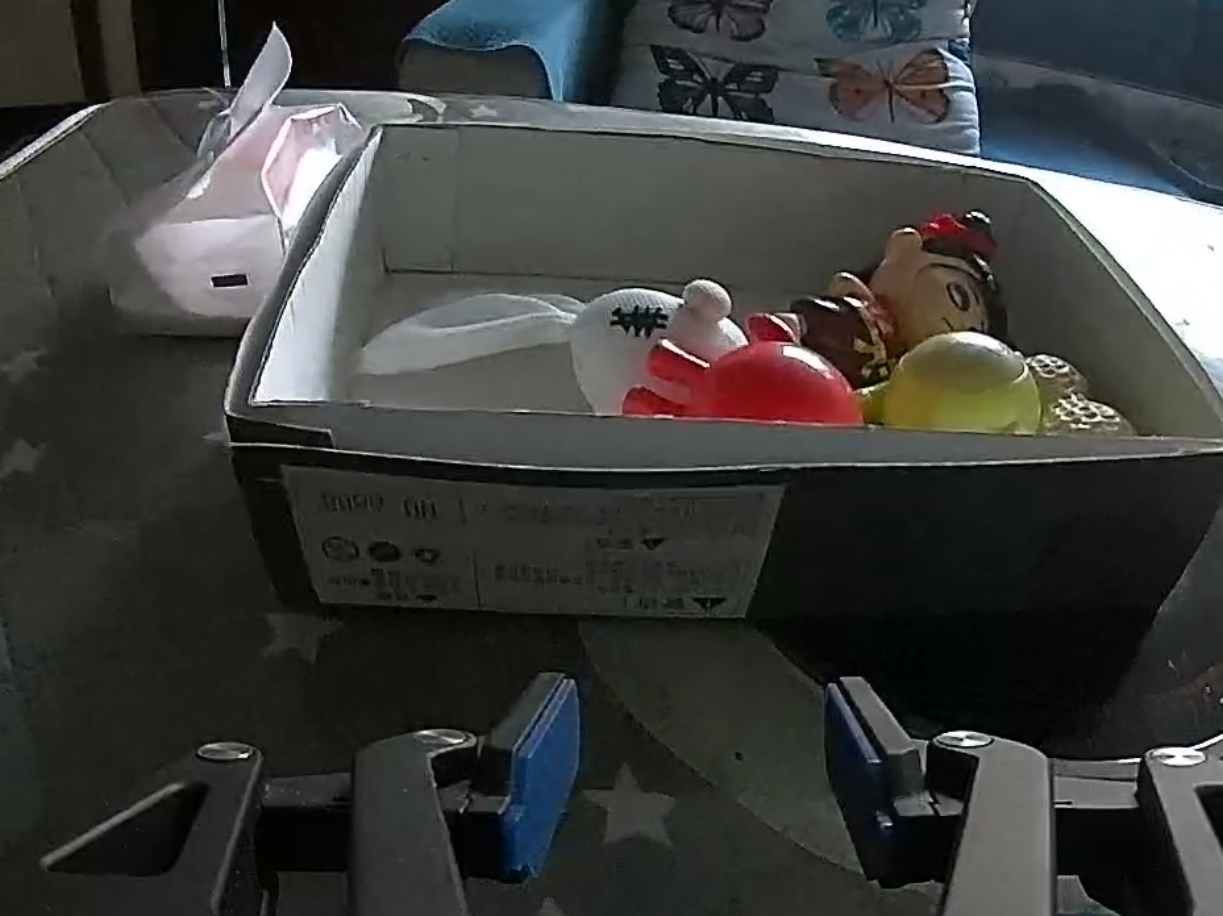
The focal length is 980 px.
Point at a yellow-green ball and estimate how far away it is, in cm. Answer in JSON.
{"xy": [962, 387], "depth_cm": 28.0}
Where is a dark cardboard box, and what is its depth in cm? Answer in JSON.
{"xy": [726, 538], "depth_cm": 24.3}
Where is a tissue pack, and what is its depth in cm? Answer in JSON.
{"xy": [225, 209], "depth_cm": 33.1}
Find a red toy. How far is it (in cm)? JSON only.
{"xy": [765, 387], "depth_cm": 25.3}
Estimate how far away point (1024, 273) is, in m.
0.402
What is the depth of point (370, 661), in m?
0.249
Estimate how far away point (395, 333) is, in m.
0.316
